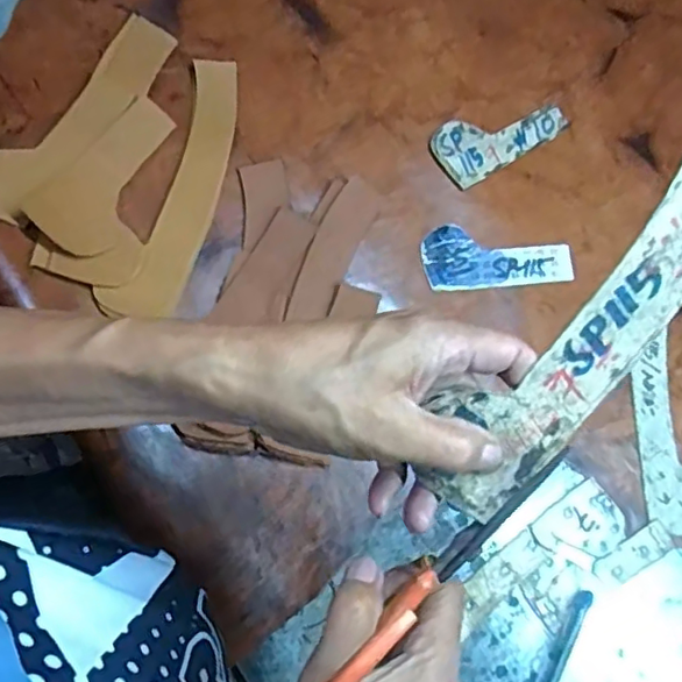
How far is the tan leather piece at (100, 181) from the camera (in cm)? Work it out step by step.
Endpoints: (46, 236), (174, 123)
True size ~ 12.4 cm
Size in the image = sqrt((174 - 46)**2 + (236 - 123)**2) = 171 px
Focal length ~ 680 px
Distance from the camera = focal length * true size / size in the image = 680 * 12.4 / 171 = 49.3 cm
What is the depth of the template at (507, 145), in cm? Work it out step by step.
Endpoints: (445, 173), (558, 106)
True size ~ 11.0 cm
Size in the image = sqrt((558 - 445)**2 + (173 - 106)**2) = 131 px
Distance from the camera = focal length * true size / size in the image = 680 * 11.0 / 131 = 57.1 cm
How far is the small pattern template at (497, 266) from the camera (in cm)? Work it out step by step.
Endpoints: (420, 257), (571, 257)
True size ~ 12.1 cm
Size in the image = 571 - 420 = 151 px
Distance from the camera = focal length * true size / size in the image = 680 * 12.1 / 151 = 54.5 cm
